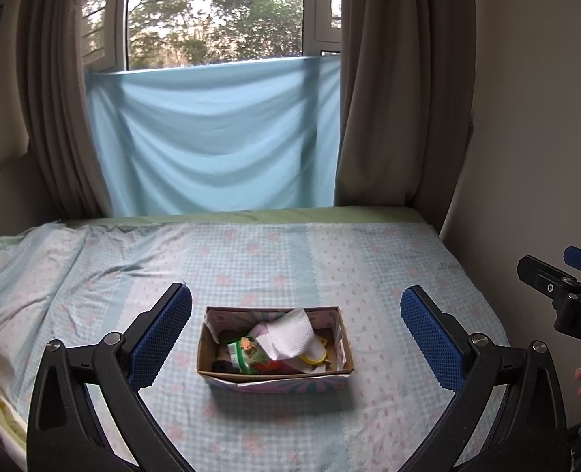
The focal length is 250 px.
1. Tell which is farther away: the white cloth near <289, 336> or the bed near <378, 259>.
bed
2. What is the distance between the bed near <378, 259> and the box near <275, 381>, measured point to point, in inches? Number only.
21.2
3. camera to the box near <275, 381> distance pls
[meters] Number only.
0.435
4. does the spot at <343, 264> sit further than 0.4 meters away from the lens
Yes.
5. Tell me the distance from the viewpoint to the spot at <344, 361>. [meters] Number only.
0.481
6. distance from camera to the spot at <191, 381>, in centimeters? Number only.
49.1
